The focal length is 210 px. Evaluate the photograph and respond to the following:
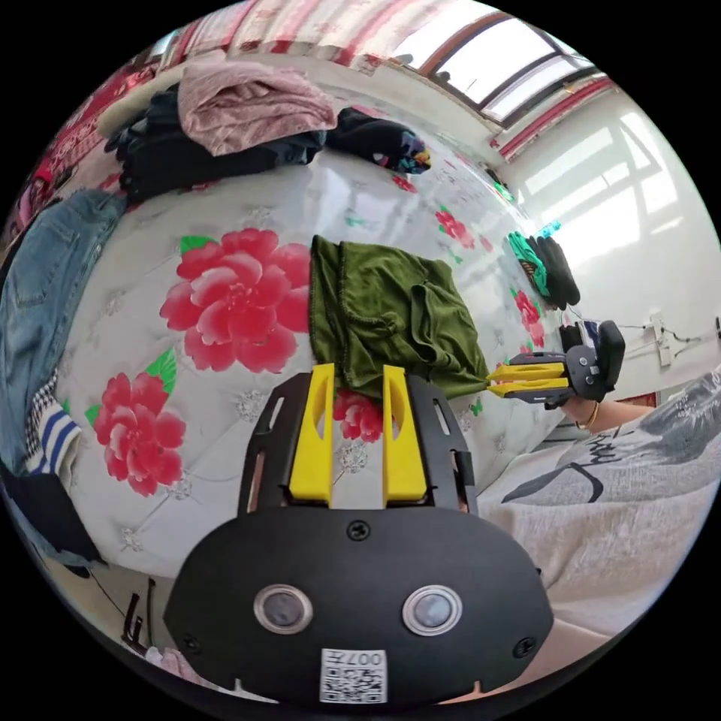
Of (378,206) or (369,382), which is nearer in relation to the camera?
(369,382)

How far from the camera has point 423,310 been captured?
0.263 metres

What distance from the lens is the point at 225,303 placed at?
19.5 cm

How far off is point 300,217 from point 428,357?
10.69 inches

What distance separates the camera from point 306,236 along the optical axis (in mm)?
256

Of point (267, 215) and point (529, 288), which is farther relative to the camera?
point (529, 288)

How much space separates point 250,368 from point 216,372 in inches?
1.39

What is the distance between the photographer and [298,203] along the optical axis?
0.873ft

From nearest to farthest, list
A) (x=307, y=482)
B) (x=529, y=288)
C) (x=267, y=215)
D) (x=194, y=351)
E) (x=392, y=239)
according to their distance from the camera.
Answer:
(x=307, y=482) → (x=194, y=351) → (x=267, y=215) → (x=392, y=239) → (x=529, y=288)

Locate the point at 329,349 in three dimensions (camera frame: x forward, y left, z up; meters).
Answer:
(0.225, 0.037, 0.018)

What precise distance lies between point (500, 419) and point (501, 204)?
51.14 inches

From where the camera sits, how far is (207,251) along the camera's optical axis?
19.5 cm

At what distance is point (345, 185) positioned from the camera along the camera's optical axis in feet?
1.054

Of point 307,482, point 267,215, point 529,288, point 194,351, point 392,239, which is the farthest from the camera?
point 529,288

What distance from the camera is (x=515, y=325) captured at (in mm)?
454

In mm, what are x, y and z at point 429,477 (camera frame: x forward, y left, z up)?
(65, -23, -38)

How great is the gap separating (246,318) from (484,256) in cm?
58.6

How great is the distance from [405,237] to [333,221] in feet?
0.447

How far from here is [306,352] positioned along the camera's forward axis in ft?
0.723

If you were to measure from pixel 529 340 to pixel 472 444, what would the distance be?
40.1 centimetres

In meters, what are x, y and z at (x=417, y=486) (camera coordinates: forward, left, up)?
(0.062, -0.018, -0.040)

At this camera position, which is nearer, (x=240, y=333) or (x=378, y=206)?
(x=240, y=333)

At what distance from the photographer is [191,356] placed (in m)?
0.170
